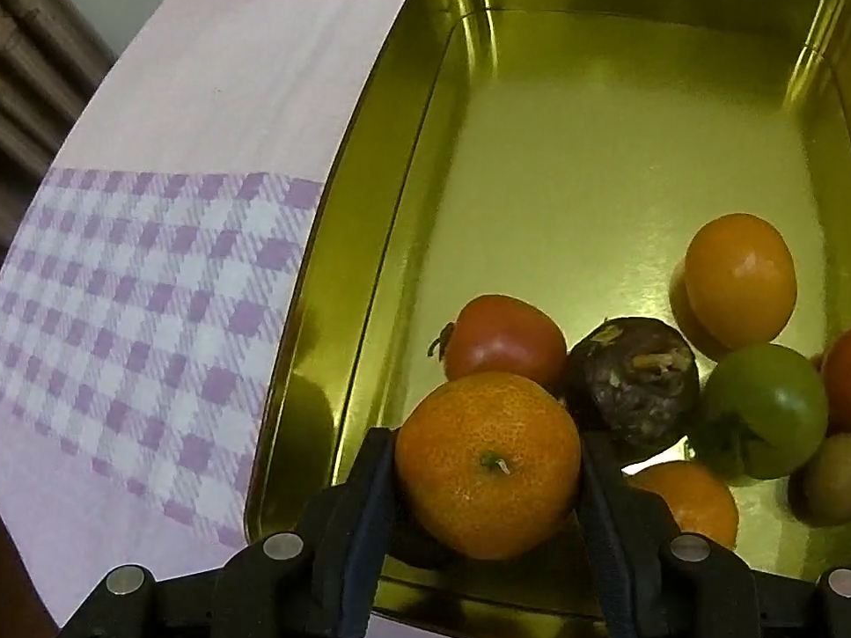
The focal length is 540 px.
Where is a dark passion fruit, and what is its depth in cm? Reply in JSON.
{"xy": [635, 380], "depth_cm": 13.1}
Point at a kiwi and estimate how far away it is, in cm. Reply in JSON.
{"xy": [844, 477], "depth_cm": 11.9}
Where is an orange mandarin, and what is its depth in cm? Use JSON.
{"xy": [487, 465], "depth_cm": 9.6}
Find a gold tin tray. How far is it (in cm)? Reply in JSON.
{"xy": [341, 200], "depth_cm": 14.7}
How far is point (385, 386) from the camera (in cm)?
16.9
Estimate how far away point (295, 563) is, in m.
0.072
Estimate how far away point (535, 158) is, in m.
0.192
